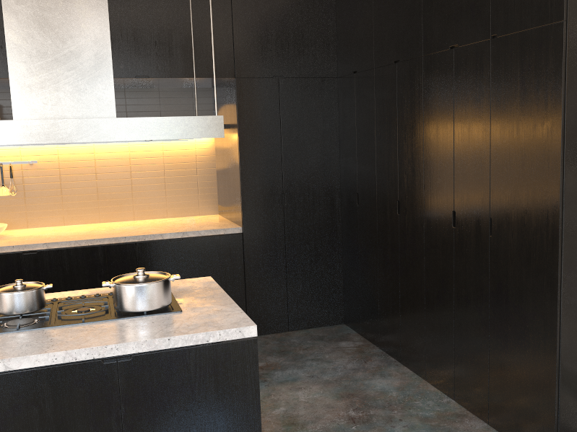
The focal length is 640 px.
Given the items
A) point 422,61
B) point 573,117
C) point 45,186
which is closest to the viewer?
point 573,117

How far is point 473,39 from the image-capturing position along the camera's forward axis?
353cm

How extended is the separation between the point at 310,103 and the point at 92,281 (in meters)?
2.28

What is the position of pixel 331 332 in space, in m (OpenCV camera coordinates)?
(0.37, 1.01, 5.49)

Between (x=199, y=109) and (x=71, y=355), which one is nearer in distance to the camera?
(x=71, y=355)

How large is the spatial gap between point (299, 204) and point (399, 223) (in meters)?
1.18

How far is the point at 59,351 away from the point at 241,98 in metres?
3.25

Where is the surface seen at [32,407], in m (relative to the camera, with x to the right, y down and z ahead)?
(-0.92, 0.69, 2.35)

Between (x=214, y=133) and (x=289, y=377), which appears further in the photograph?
(x=289, y=377)

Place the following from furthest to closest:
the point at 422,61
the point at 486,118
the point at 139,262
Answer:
the point at 139,262 > the point at 422,61 > the point at 486,118

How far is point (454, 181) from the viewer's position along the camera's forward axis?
382 centimetres

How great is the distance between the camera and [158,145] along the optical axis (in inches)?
239

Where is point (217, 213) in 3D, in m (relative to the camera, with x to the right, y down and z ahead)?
(-0.69, -0.03, 6.31)

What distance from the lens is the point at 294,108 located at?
5374 mm

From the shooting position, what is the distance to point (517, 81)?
319 centimetres

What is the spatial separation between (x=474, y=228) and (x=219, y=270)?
2382 millimetres

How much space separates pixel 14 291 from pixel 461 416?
2570 millimetres

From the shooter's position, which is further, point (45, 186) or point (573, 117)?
point (45, 186)

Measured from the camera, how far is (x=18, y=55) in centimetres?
247

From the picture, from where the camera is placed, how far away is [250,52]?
5213mm

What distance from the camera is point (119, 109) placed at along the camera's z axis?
593 cm

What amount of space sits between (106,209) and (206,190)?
94cm

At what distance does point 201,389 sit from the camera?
8.30 ft
